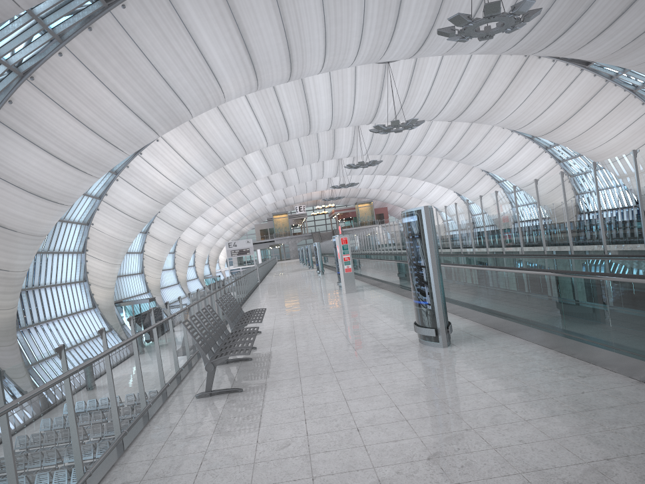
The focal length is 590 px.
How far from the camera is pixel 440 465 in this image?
3864 mm

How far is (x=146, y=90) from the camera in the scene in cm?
2795

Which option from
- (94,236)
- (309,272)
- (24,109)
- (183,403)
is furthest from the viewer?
(94,236)

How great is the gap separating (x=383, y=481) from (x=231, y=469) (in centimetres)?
121

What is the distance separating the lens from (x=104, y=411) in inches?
198

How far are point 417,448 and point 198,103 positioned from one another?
97.0ft

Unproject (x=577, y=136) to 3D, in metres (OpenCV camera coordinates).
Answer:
(21.86, -9.07, 50.75)

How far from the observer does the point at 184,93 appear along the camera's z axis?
29.6 metres

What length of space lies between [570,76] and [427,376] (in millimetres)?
44945

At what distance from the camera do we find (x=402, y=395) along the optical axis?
5706 millimetres

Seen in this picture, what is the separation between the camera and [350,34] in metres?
29.8

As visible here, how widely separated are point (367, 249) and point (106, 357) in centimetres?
2762

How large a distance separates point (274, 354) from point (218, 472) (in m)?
4.74

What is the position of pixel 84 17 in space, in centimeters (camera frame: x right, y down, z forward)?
(-940, -885, 2327)

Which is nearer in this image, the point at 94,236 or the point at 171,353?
the point at 171,353

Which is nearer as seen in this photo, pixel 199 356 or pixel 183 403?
pixel 183 403

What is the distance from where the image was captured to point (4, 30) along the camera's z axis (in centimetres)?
2120

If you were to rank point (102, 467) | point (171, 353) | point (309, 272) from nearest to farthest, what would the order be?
point (102, 467)
point (171, 353)
point (309, 272)

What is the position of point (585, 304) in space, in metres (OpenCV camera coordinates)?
(2.71, 0.65, 6.11)

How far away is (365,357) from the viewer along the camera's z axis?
780cm

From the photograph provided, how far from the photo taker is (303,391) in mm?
6380

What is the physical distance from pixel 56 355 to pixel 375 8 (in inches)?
1070

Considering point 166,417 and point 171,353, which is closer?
point 166,417
